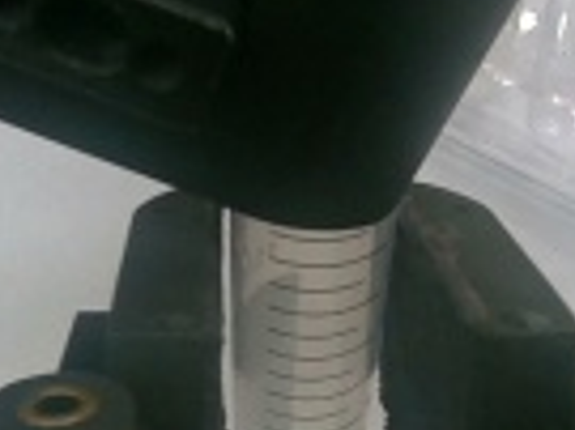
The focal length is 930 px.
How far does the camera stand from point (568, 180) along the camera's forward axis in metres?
0.263

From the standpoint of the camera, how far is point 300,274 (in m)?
0.084

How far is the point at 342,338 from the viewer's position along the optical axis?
0.090 meters

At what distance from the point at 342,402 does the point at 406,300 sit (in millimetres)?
13

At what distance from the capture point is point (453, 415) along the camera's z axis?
81 millimetres

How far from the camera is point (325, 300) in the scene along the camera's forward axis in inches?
3.40

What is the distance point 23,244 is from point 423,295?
0.614 feet

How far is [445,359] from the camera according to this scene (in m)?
0.083

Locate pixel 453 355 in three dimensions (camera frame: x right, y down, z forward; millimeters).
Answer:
(14, 12, 81)

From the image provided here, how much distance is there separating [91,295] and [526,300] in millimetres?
174

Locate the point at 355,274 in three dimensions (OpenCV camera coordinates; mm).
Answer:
(6, 6, 86)

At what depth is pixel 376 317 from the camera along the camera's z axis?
9.3 cm

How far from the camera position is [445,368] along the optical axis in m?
0.083

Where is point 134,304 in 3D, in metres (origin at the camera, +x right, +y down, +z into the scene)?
(-0.014, 0.008, 0.081)

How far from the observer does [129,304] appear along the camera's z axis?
81 mm
